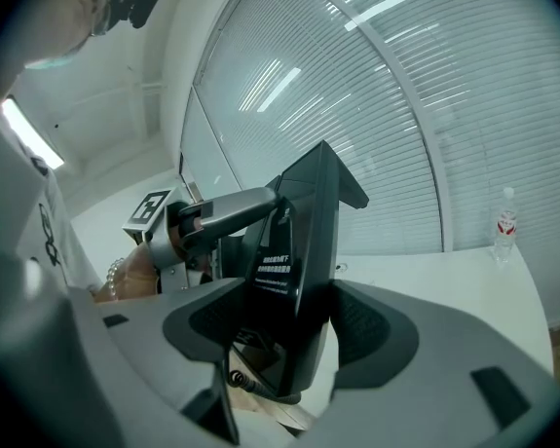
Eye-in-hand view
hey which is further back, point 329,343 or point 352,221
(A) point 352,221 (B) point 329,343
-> (A)
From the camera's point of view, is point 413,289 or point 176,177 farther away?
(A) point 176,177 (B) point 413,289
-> (A)
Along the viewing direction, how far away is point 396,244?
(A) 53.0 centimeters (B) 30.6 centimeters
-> (A)
